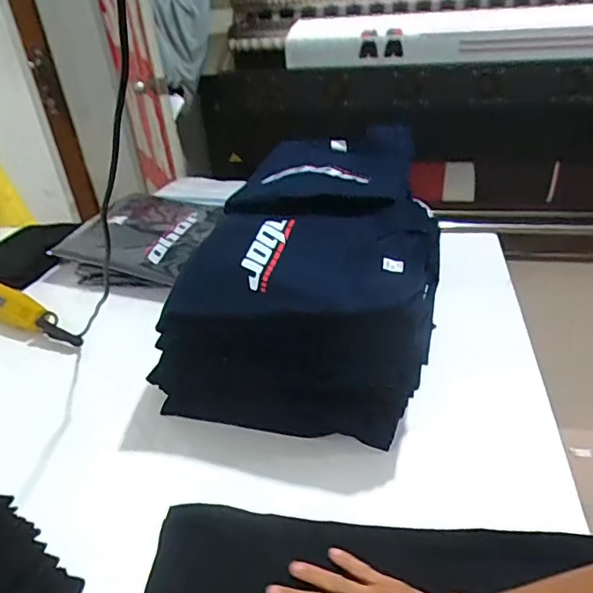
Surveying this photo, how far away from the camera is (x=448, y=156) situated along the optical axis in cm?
203.3

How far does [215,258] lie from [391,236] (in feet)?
0.860

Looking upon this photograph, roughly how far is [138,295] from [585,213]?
2.066m

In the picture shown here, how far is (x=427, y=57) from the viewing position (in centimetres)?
181.8

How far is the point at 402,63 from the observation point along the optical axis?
2048 mm

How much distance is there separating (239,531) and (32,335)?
0.576m

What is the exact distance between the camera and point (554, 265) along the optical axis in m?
2.417

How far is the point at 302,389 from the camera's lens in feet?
2.395

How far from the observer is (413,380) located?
0.662 meters

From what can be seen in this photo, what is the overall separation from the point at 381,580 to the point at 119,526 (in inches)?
13.46

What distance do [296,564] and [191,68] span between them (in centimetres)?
215.0

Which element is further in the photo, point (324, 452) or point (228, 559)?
point (324, 452)

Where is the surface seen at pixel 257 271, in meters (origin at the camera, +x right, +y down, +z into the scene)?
(-0.053, -0.034, 0.722)

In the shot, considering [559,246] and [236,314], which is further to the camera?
[559,246]

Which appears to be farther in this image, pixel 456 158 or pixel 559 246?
pixel 559 246

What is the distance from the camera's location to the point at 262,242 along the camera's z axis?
77.9 centimetres

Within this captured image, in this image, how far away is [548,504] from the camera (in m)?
1.183

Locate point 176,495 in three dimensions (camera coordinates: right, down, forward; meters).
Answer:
(-0.160, 0.264, 0.705)

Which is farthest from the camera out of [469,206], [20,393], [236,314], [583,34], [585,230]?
[469,206]

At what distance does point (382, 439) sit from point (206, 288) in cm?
31.0

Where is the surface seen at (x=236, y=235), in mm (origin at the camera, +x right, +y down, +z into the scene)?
(-87, -89, 776)

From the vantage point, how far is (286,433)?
0.767 metres

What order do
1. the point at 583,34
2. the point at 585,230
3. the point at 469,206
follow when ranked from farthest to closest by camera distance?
the point at 469,206
the point at 585,230
the point at 583,34
